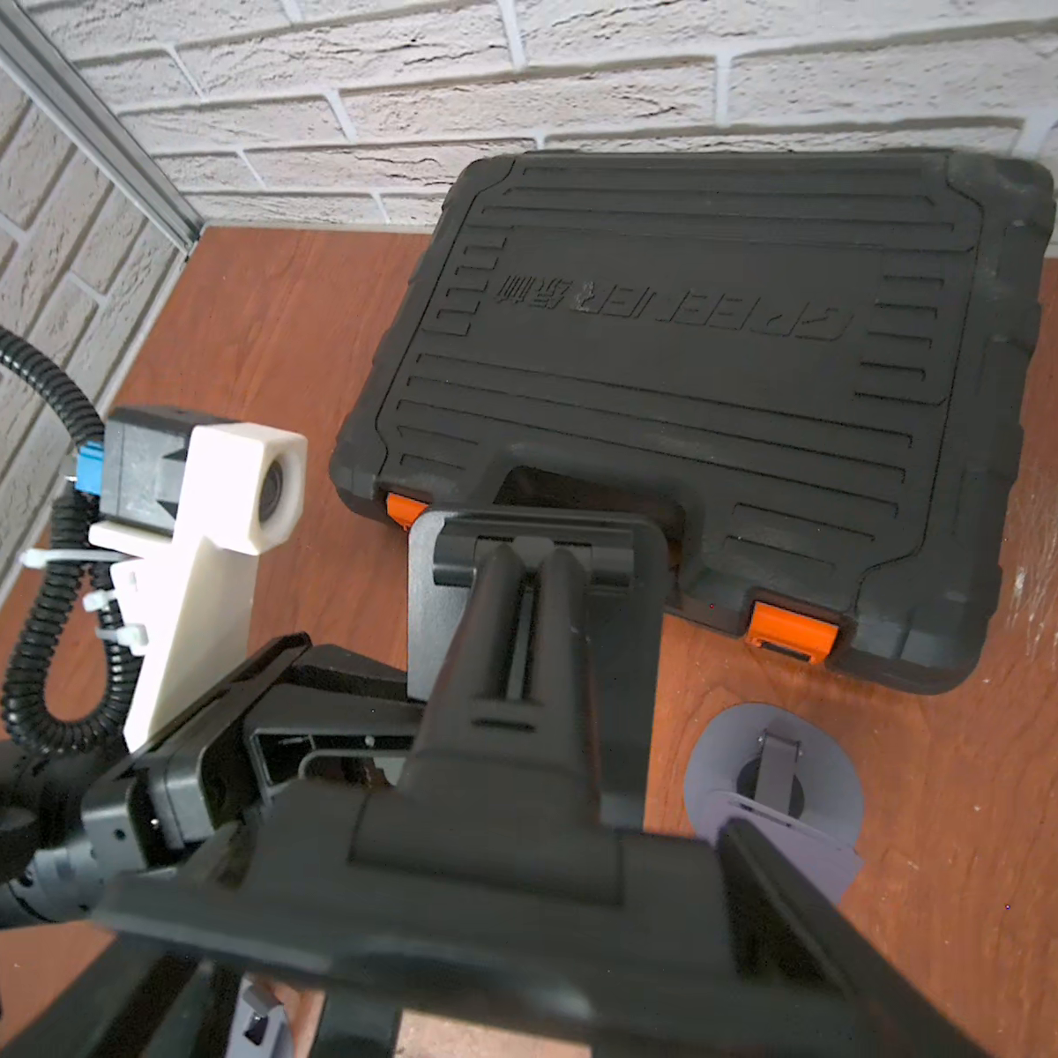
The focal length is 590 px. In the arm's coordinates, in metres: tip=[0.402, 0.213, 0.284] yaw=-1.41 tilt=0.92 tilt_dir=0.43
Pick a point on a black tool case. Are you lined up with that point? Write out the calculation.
Black tool case: pixel (726, 368)
Going straight down, the gripper lands at: (646, 816)
Error right in the picture ≈ 0.069 m
Error up in the picture ≈ 0.212 m
Picture right, in the arm's axes = (cos(yaw), sin(yaw)) = (cos(-1.41), sin(-1.41)) = (0.160, -0.987)
Picture up, in the arm's axes = (-sin(yaw), cos(yaw)) = (0.987, 0.160)
Move = error right * picture right + error up * picture up = 0.069 * (0.160, -0.987) + 0.212 * (0.987, 0.160) = (0.220, -0.034) m
Target = tip + move = (0.402, 0.213) + (0.220, -0.034) = (0.622, 0.179) m
Distance to move = sqrt(0.220^2 + (-0.034)^2) = 0.223 m
Lined up (within 0.02 m)? 0.223 >= 0.02, so no
